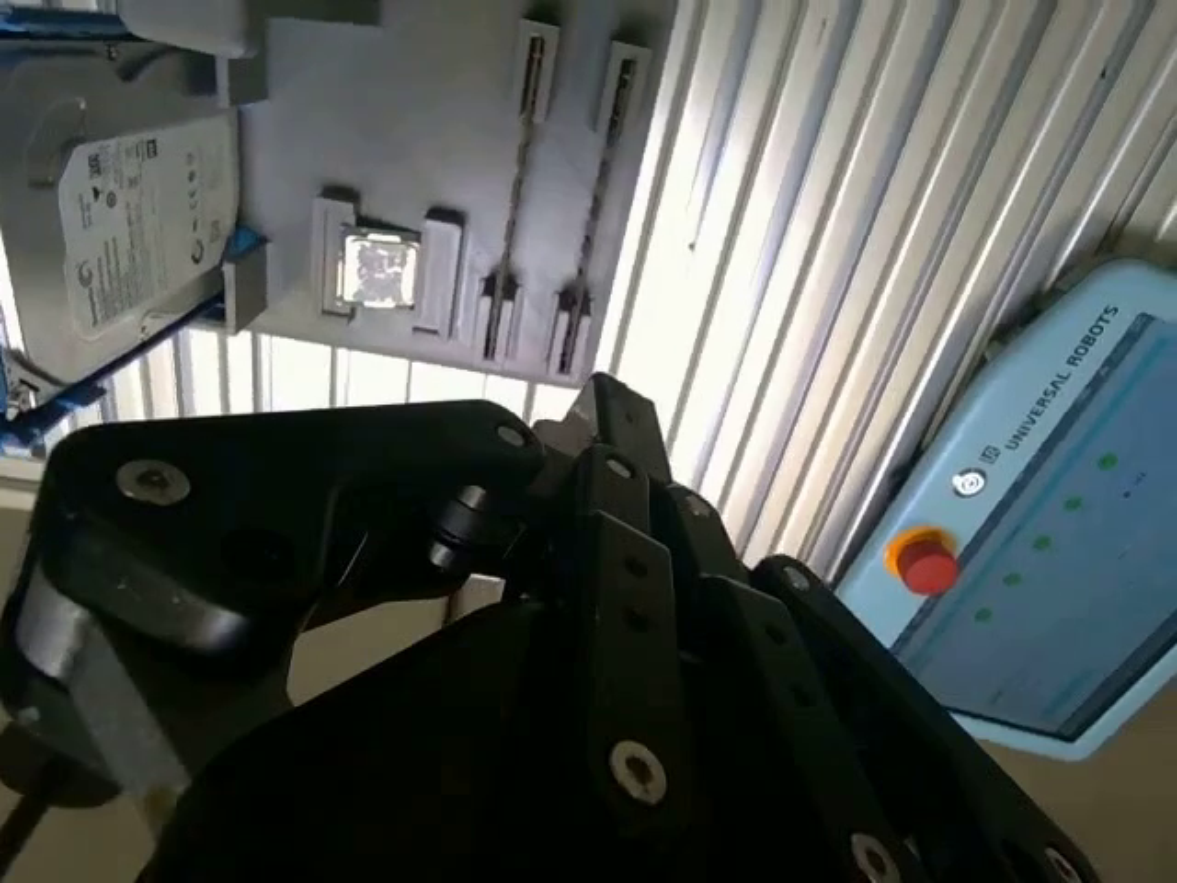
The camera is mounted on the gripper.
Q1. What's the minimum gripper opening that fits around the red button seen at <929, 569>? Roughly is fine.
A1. I'd put it at 3 cm.

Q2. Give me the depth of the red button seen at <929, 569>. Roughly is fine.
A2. That's 38 cm.

